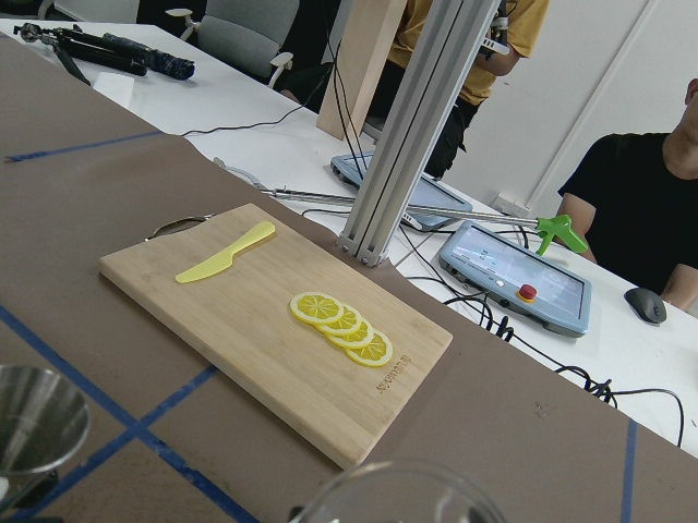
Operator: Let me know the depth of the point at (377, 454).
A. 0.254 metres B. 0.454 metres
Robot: B
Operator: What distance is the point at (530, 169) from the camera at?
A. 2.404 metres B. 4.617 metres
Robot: A
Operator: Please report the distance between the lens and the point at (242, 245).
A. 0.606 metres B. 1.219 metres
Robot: A
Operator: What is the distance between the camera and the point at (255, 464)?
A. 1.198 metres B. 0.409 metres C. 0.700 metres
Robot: B
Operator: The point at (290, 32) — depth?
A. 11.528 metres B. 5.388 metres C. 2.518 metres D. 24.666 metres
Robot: C
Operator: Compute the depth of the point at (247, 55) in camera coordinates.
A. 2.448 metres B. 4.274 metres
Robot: A
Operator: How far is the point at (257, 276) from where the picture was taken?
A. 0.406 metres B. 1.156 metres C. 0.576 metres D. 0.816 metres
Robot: C
